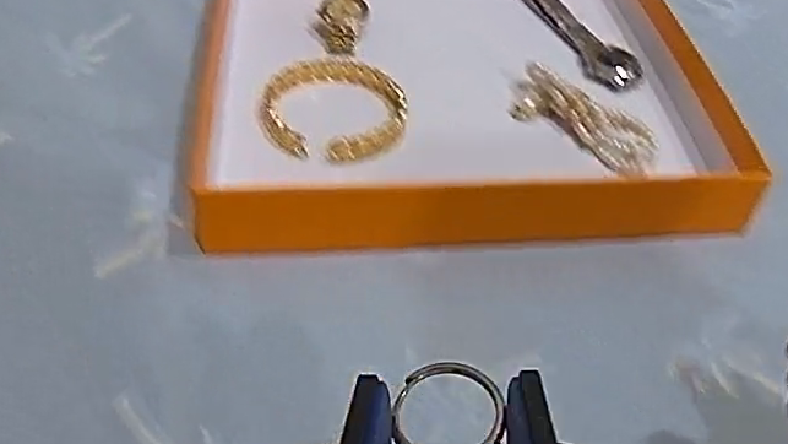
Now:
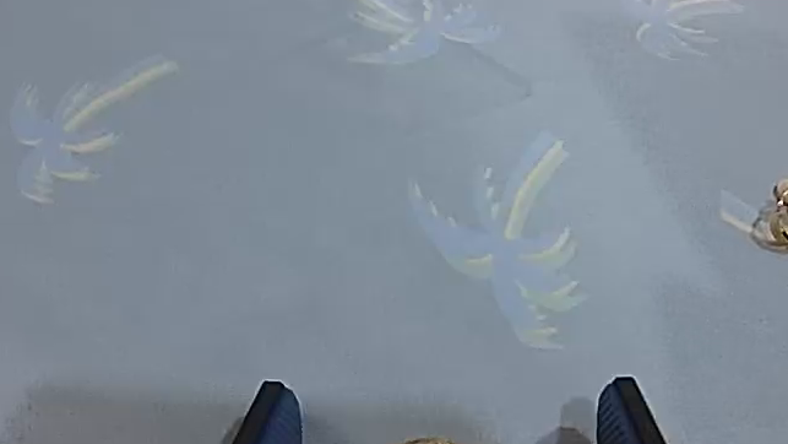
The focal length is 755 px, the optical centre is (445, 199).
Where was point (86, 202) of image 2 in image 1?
out of view
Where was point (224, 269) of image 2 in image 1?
out of view
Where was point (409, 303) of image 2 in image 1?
out of view
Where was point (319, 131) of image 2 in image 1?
out of view
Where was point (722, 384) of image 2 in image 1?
out of view
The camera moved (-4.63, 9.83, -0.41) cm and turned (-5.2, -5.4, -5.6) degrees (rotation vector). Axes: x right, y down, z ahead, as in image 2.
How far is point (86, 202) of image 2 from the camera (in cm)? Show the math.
Match in image 1: out of view, so can't triangulate
Depth by eye ~ 15.2 cm
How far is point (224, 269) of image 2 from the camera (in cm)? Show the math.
Match in image 1: out of view, so can't triangulate
Depth by eye ~ 14.6 cm
